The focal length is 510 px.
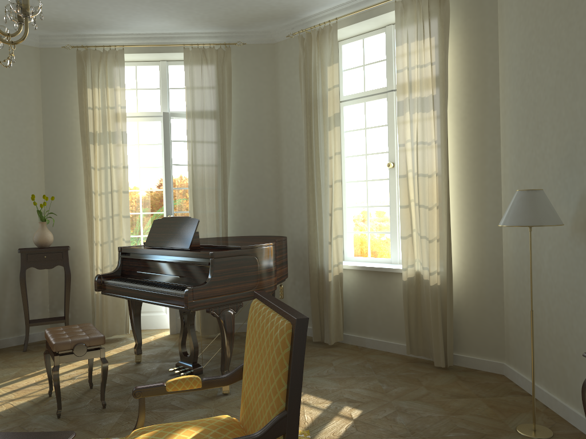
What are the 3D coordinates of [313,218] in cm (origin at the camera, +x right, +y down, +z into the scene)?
(22, -1, 556)

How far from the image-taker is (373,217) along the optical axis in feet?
18.4

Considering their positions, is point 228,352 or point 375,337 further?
point 375,337

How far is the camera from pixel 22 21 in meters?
2.40

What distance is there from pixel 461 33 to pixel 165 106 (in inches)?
143

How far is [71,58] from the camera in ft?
19.9

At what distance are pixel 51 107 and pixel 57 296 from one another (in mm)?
2275

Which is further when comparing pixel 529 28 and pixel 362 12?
pixel 362 12

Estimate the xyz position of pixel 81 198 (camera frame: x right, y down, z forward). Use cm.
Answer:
(-254, -25, 610)

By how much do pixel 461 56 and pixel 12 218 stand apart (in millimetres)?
5110

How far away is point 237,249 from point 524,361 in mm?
2452

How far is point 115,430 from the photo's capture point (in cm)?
346

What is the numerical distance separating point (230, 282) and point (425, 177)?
6.54 ft

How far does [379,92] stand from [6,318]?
193 inches

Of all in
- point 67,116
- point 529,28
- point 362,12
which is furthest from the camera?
point 67,116

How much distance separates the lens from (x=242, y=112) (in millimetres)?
6145

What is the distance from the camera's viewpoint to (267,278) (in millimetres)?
4367

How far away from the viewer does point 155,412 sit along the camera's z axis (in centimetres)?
375

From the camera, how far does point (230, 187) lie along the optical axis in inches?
242

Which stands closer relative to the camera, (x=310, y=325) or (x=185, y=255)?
(x=185, y=255)

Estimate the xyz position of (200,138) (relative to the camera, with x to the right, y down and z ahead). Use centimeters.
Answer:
(-108, -95, 596)

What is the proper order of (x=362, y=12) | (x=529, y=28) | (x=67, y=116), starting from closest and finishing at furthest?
(x=529, y=28), (x=362, y=12), (x=67, y=116)

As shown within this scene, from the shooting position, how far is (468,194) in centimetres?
453
